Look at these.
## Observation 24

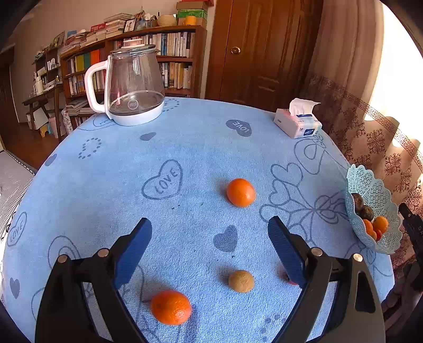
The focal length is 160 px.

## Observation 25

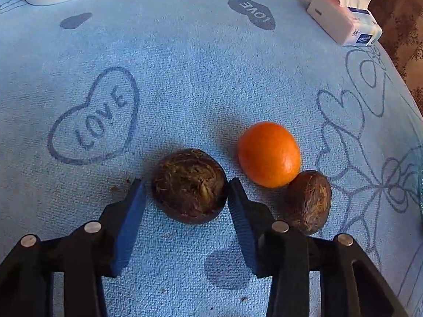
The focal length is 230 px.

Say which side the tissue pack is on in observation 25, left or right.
right

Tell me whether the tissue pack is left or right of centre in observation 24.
right

